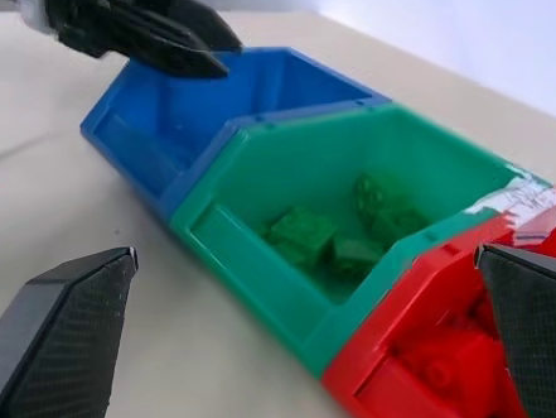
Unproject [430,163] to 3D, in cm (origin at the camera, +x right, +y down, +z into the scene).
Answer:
(10.1, -3.0, 33.3)

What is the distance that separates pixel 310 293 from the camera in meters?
0.221

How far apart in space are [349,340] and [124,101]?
0.753ft

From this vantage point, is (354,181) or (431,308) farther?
(354,181)

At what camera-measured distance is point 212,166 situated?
26.7 centimetres

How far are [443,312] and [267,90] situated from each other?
0.259 meters

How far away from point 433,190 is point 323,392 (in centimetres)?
16.5

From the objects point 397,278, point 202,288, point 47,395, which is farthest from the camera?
point 202,288

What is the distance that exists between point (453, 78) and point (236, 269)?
618 mm

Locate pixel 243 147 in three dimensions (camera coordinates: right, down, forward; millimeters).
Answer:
(-18, -32, 262)

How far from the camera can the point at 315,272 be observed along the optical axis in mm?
286

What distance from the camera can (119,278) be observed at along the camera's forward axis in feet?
0.297

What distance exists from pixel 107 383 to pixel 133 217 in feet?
0.776

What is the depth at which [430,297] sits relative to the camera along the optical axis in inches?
8.00

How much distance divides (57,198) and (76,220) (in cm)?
2.7

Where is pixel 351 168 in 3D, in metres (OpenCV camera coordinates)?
(0.049, -0.027, 0.339)

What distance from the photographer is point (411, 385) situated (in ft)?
0.615

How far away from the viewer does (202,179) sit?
26.7 cm

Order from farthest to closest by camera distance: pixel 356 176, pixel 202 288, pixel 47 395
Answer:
pixel 356 176 > pixel 202 288 > pixel 47 395

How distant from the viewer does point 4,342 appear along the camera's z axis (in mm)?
63

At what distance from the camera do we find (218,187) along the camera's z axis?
0.866 feet

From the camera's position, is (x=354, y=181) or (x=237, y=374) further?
(x=354, y=181)
